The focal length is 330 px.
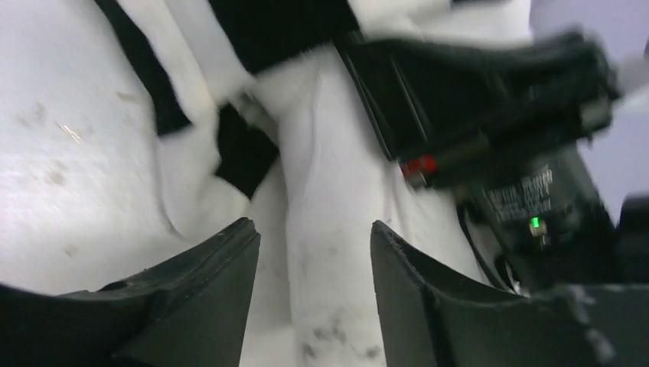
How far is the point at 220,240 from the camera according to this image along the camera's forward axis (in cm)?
11.3

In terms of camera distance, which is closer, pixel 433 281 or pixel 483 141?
pixel 433 281

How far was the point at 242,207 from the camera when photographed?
0.265m

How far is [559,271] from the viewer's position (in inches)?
6.50

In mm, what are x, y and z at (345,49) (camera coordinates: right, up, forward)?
(12, 75, 181)

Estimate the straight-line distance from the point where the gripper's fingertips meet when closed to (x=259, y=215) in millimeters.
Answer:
138

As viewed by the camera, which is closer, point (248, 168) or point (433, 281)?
point (433, 281)

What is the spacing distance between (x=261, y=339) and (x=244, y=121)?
18.2 centimetres

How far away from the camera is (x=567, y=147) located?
149mm

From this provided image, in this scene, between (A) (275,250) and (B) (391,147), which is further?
(A) (275,250)

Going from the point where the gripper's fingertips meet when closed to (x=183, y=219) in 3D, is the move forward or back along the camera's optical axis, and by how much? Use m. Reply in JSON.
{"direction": "forward", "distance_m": 0.087}

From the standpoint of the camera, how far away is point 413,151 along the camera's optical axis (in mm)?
171

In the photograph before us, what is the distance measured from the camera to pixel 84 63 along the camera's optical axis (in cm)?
21.6

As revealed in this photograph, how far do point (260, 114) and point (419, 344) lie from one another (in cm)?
23.0

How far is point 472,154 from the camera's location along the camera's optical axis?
0.506 feet

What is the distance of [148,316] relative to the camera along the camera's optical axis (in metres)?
0.062

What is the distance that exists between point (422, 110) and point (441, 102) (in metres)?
0.010

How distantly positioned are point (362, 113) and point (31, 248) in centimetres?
21.1

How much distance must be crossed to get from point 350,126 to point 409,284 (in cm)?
13.2

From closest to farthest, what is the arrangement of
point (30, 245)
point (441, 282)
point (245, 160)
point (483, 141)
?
point (441, 282)
point (483, 141)
point (30, 245)
point (245, 160)

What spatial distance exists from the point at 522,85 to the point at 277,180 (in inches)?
7.82

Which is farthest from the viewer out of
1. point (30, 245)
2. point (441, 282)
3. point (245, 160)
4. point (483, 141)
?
point (245, 160)

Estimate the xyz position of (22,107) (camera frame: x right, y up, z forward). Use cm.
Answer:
(-17.9, 4.8, 19.5)

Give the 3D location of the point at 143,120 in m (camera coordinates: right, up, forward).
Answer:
(-0.127, 0.048, 0.234)

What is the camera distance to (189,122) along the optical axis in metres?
0.231

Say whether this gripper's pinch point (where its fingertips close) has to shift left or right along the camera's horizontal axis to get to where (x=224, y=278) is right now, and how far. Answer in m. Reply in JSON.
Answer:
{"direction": "left", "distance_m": 0.027}

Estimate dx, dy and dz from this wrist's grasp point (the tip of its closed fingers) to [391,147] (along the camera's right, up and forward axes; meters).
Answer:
(0.042, 0.038, 0.030)
